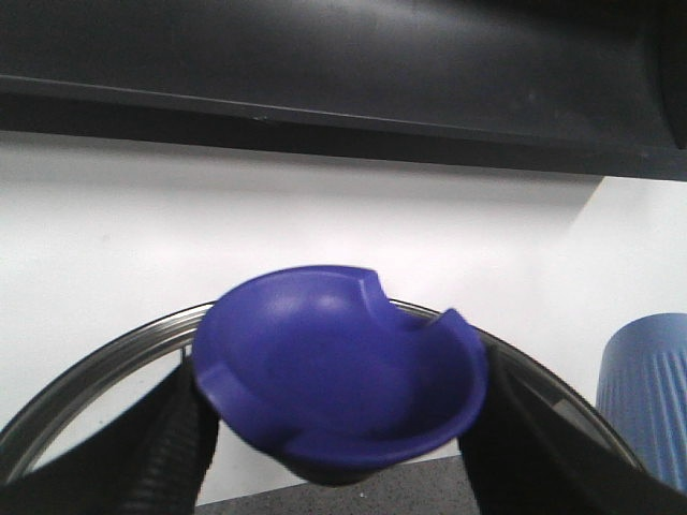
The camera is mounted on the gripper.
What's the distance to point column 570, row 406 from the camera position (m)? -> about 0.089 meters
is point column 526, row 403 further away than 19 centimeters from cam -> no
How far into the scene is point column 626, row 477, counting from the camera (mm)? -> about 70 millimeters
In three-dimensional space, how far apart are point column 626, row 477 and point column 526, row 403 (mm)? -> about 27 millimeters
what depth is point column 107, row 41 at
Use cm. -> about 21.4 centimeters
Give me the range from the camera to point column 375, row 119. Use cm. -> about 25.7 centimeters
